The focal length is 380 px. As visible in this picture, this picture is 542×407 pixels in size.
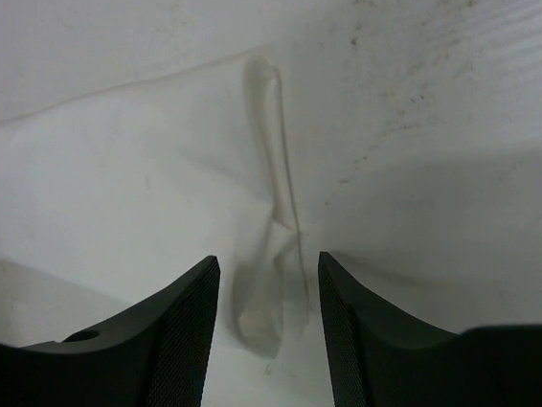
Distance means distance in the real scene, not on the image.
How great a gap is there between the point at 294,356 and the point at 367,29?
0.141 m

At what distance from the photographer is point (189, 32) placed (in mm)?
177

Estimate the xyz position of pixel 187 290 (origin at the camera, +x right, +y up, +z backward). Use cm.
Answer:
(-2.4, -2.4, -10.6)

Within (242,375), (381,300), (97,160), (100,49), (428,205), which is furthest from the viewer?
(97,160)

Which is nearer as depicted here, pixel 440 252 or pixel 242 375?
pixel 440 252

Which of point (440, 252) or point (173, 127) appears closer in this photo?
point (440, 252)

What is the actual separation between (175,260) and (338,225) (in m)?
0.108

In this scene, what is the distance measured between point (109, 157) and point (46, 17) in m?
0.106

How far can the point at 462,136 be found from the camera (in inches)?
4.55

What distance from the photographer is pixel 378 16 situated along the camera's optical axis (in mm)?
124

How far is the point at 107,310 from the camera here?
0.279m

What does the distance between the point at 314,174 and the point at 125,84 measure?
0.129m

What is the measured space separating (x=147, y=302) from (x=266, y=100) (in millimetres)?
96

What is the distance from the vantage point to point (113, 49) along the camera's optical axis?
21.4 centimetres

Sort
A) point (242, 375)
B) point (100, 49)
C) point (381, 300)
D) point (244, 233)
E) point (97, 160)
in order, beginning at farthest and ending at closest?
1. point (97, 160)
2. point (100, 49)
3. point (242, 375)
4. point (244, 233)
5. point (381, 300)

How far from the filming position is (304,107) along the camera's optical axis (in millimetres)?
147

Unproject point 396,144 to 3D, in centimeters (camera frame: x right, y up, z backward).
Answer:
(4.3, 2.0, -12.8)

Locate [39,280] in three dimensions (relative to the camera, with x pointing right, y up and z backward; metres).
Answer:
(-0.214, -0.071, -0.348)

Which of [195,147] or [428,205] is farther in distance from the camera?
[195,147]

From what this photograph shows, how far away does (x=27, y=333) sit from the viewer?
1.316ft

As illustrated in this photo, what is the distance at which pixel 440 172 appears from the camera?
0.121 metres

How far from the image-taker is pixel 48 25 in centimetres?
25.2

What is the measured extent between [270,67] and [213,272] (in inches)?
3.31
